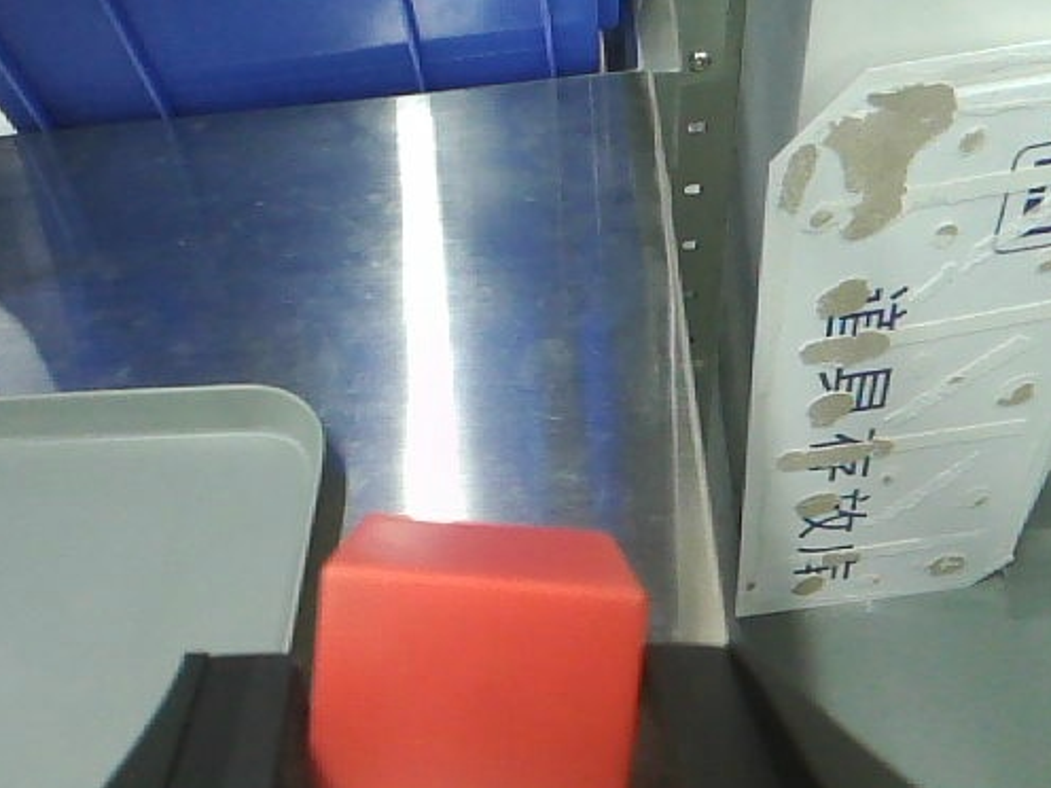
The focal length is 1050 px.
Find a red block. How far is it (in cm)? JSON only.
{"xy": [477, 647], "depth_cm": 10.2}
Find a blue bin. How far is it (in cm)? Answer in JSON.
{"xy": [73, 43], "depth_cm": 52.1}
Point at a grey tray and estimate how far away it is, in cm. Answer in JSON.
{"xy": [11, 566], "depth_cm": 36.1}
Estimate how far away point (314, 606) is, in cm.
32.9
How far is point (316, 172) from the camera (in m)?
0.492
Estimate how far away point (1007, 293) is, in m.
0.854
